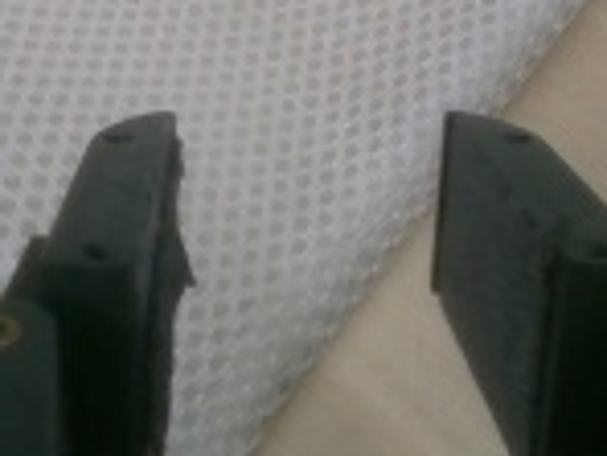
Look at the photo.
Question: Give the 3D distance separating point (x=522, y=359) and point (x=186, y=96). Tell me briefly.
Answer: distance from point (x=522, y=359) to point (x=186, y=96) is roughly 9.7 cm

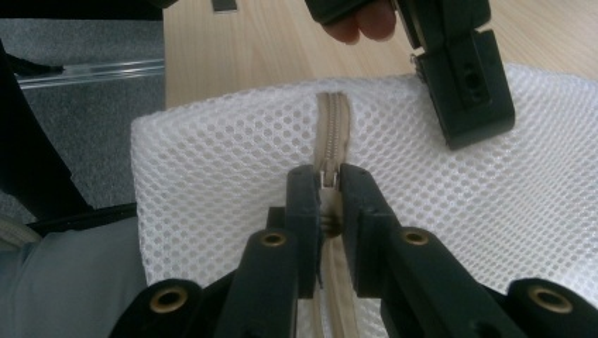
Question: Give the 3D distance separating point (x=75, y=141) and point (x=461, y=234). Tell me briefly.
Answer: distance from point (x=75, y=141) to point (x=461, y=234) is roughly 98.4 cm

